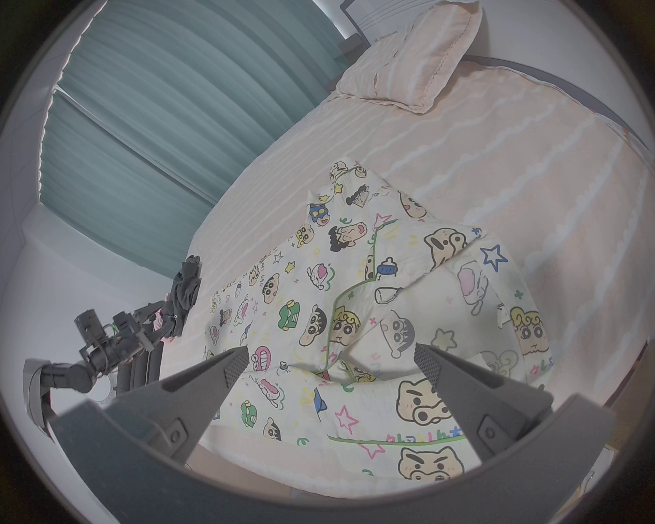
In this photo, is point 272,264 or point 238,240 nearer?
point 272,264

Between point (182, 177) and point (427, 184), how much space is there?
6.099 ft

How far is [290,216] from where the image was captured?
0.38 m

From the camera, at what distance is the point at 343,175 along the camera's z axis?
0.30m

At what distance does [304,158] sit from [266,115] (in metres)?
1.04

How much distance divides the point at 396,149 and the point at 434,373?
0.34 metres

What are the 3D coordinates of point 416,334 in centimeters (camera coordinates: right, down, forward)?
(8.4, 6.7, 14.7)

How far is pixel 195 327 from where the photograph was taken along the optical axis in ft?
1.64

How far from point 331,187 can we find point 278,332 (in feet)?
0.92

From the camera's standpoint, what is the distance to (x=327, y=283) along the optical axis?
0.755 feet

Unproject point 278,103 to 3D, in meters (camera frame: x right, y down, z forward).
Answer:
(-0.357, -1.184, 1.013)

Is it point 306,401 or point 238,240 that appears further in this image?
point 238,240

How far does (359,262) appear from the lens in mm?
221

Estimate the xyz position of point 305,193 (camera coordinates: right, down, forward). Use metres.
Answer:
(-0.050, -0.160, 0.392)

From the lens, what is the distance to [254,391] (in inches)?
8.83

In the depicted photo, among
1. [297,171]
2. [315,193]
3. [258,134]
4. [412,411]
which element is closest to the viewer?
[412,411]

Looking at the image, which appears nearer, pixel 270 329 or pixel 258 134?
pixel 270 329

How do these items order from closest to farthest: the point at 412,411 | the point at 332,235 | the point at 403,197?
the point at 412,411
the point at 403,197
the point at 332,235

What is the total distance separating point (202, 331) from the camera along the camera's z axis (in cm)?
45.0

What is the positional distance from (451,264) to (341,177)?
0.759 feet

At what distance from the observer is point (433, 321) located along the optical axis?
0.469 feet

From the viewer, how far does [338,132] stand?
452 mm

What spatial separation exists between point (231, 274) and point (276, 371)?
1.131 feet
